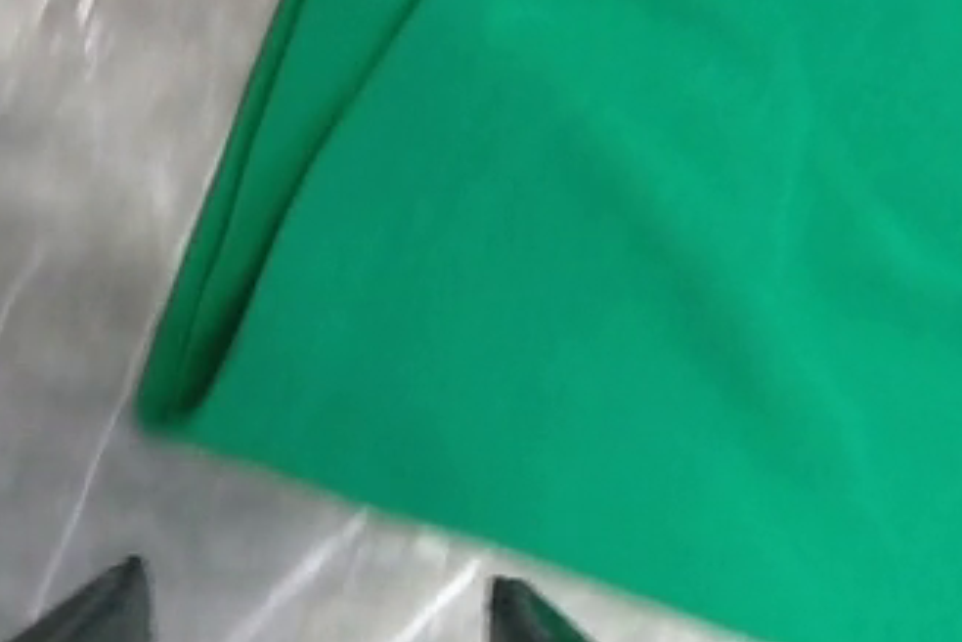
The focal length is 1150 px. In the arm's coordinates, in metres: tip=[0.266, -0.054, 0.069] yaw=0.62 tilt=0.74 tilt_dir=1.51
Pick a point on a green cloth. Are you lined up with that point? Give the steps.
Green cloth: pixel (755, 212)
Going straight down, the gripper lands at: (155, 461)
Offset right in the picture ≈ 0.132 m
Offset up in the picture ≈ 0.037 m
Picture right, in the arm's axes = (cos(yaw), sin(yaw)) = (cos(0.62), sin(0.62)) = (0.814, 0.581)
Picture up, in the arm's axes = (-sin(yaw), cos(yaw)) = (-0.581, 0.814)
Move = offset right × picture right + offset up × picture up = 0.132 × (0.814, 0.581) + 0.037 × (-0.581, 0.814) = (0.086, 0.107) m
New position = tip + move = (0.266, -0.054) + (0.086, 0.107) = (0.352, 0.053) m
Length of the move = √(0.086² + 0.107²) = 0.137 m
Lined up (within 0.02 m)? 0.137 ≥ 0.02, so no
